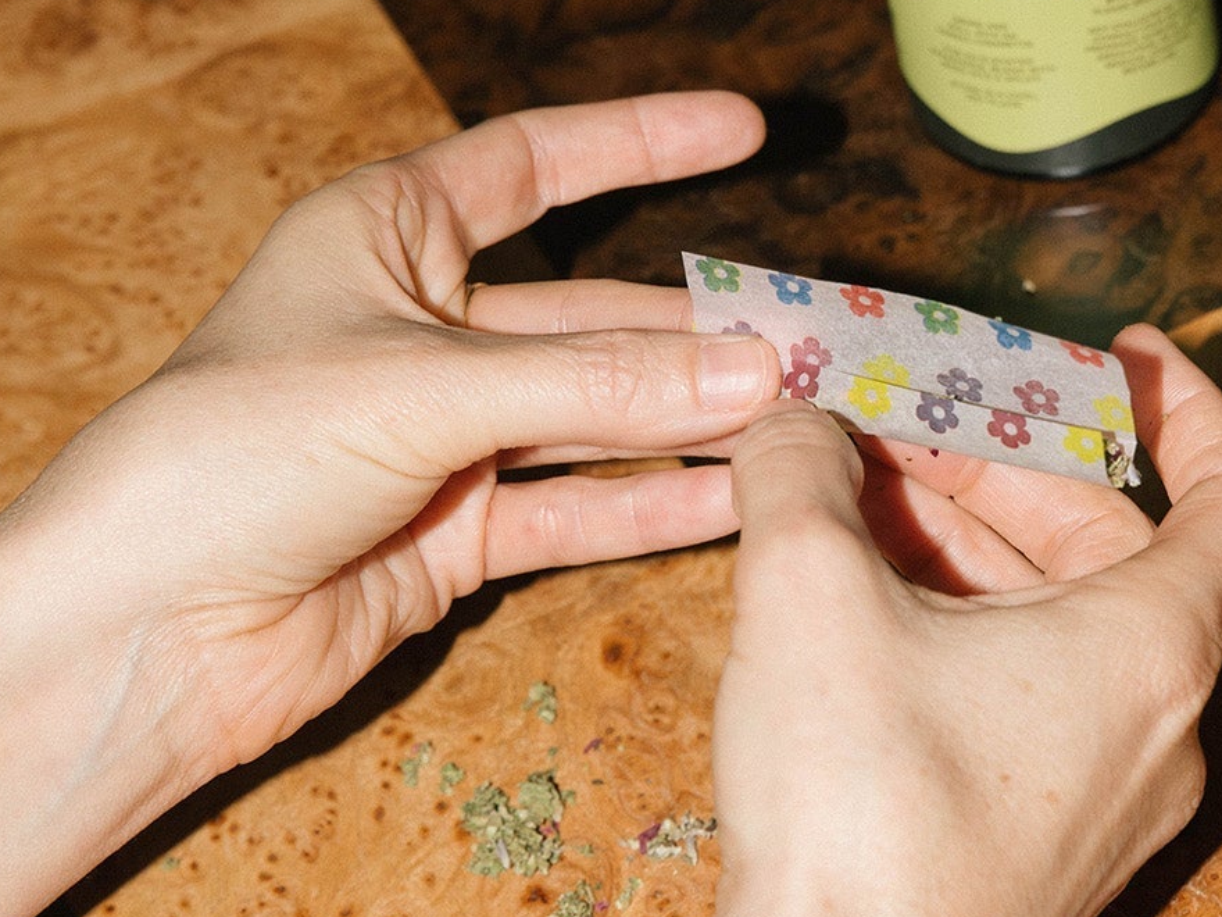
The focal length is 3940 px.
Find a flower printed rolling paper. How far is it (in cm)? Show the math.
Position in the image: (928, 368)
Opposite edges: (688, 286), (1131, 439)
Span in the image = sqrt((1131 - 688)^2 + (439 - 286)^2) = 469 px
Real span ≈ 7.5 cm
Distance = focal length * real span / span in the image = 3940 * 7.5 / 469 = 63.0 cm
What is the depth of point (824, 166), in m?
0.725
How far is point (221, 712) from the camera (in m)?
0.643
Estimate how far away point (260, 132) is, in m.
0.751
